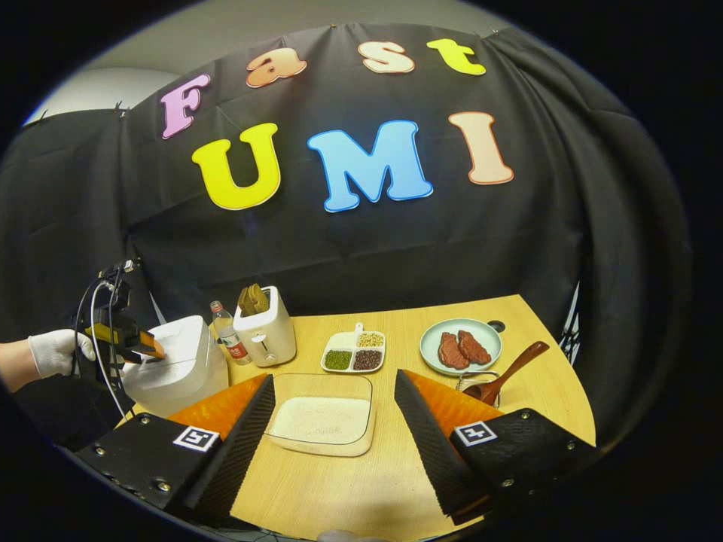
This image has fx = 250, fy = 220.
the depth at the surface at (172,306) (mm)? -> Roughly 826 mm
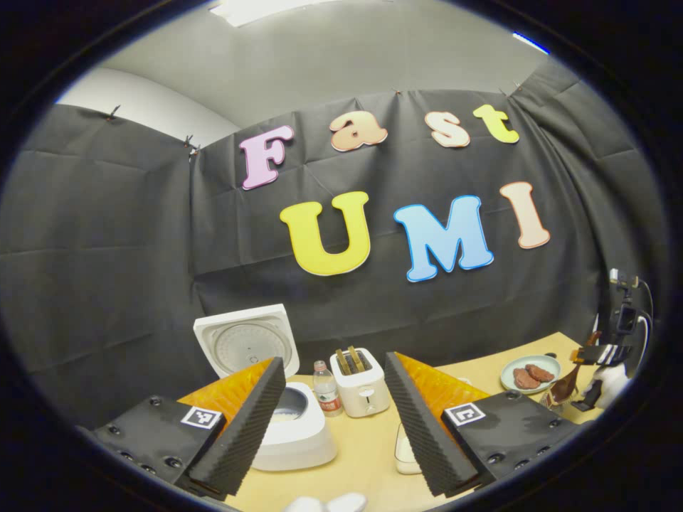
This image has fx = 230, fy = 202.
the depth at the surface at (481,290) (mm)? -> Roughly 771 mm
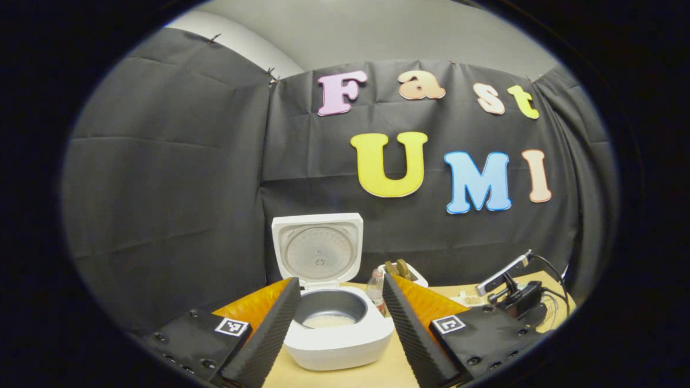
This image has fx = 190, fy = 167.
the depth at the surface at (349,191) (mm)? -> Roughly 892 mm
